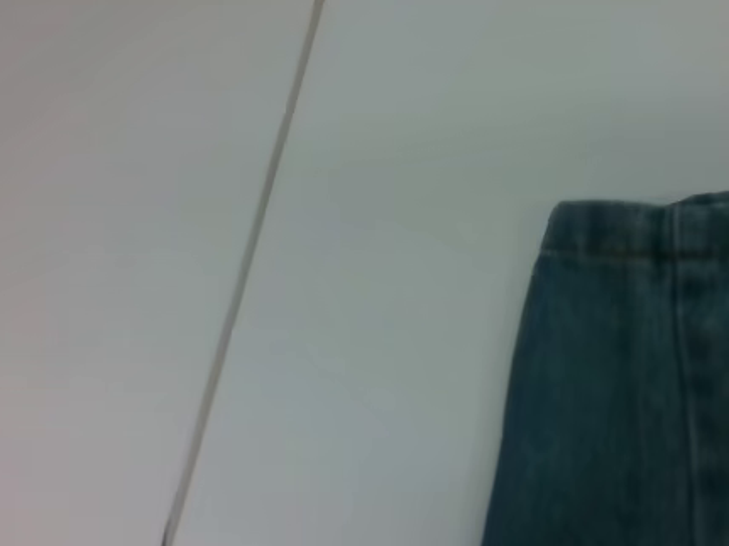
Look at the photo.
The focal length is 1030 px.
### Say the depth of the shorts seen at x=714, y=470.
~30.3 cm.

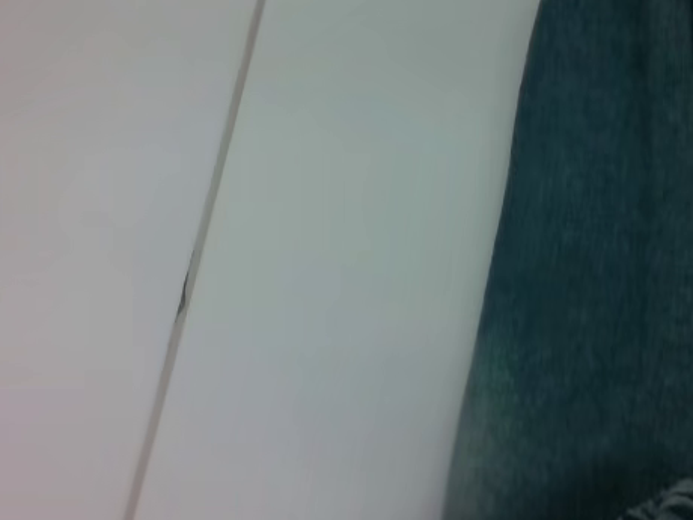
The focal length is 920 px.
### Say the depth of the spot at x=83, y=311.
~39.4 cm.

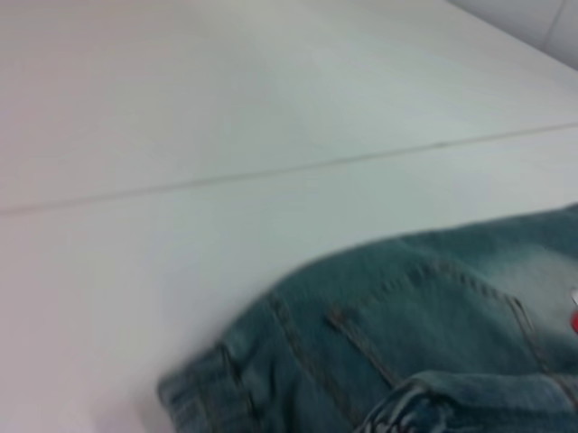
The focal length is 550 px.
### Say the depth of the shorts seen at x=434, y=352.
~34.9 cm.

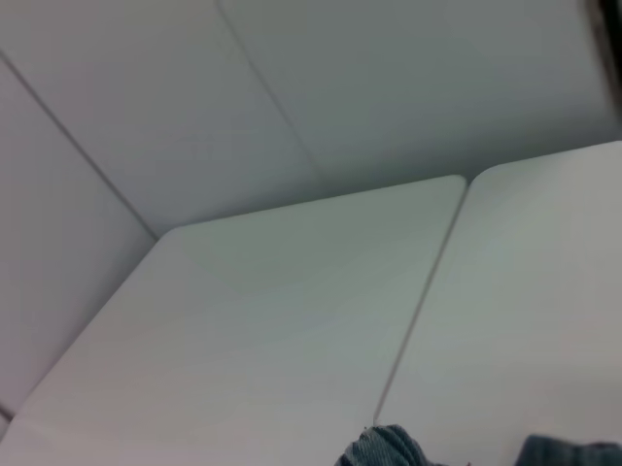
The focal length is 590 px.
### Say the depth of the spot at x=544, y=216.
~59.9 cm.

